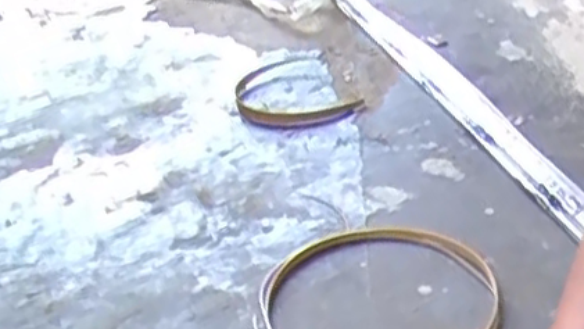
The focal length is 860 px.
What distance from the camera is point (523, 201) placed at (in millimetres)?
1047

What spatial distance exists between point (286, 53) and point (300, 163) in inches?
16.75

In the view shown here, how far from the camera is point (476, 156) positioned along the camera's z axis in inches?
46.36

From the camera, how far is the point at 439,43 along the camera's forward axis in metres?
1.577

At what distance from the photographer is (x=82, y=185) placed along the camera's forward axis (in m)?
1.238

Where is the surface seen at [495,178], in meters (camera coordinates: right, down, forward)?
(0.265, 0.018, 1.108)

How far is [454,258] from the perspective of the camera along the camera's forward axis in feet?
3.166

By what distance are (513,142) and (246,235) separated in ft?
1.306

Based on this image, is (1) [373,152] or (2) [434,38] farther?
(2) [434,38]

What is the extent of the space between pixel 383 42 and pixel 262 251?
26.28 inches

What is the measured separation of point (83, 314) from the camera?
0.965m

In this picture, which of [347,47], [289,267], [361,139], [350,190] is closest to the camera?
[289,267]

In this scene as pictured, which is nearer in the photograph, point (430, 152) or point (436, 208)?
point (436, 208)

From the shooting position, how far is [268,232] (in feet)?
3.504

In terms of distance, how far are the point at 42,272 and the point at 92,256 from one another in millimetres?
59

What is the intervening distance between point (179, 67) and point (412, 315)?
2.696ft

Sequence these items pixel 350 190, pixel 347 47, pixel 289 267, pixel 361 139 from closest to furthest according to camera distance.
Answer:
pixel 289 267 → pixel 350 190 → pixel 361 139 → pixel 347 47

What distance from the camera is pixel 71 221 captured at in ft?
3.783

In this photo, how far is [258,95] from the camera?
1442 millimetres

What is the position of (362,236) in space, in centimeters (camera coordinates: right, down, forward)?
(8.4, 8.6, 102.5)

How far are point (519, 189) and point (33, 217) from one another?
627 millimetres

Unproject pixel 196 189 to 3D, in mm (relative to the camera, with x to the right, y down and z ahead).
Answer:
(-128, 34, 1179)
